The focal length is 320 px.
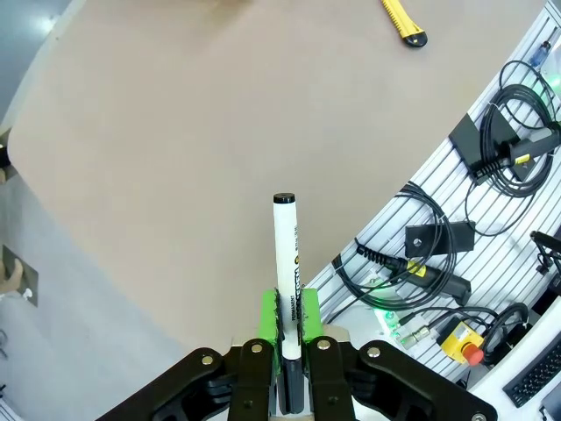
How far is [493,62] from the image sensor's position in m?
0.366

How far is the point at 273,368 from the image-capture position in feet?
0.317

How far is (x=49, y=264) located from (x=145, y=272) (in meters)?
1.545

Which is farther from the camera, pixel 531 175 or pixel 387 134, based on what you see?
pixel 531 175

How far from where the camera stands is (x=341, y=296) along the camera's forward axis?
23.60 inches

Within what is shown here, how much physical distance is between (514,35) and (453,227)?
37.8cm

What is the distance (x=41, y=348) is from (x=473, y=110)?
2.665 metres

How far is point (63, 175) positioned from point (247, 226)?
334 mm

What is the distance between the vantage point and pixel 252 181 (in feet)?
1.414

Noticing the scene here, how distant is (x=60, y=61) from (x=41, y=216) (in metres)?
1.444

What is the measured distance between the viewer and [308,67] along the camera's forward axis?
394mm

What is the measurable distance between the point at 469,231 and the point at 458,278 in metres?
0.096

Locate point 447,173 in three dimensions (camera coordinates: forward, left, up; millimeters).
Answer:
(545, -322, 76)

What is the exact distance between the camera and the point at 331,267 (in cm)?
59.0

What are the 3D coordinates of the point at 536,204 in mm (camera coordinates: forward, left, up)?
(535, -567, 18)

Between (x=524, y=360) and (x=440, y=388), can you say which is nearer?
(x=440, y=388)

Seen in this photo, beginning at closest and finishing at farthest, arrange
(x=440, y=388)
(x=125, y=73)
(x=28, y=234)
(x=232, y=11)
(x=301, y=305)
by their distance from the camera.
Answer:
(x=440, y=388) → (x=301, y=305) → (x=232, y=11) → (x=125, y=73) → (x=28, y=234)

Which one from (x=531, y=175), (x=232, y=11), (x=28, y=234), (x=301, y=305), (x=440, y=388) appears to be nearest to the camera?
(x=440, y=388)

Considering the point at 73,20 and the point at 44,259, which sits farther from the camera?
the point at 44,259

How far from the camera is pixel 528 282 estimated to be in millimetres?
570

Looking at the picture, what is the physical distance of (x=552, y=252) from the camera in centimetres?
50.3

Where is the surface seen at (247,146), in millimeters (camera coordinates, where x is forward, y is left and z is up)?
(421, 42, 91)

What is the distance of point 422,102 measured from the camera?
391 millimetres
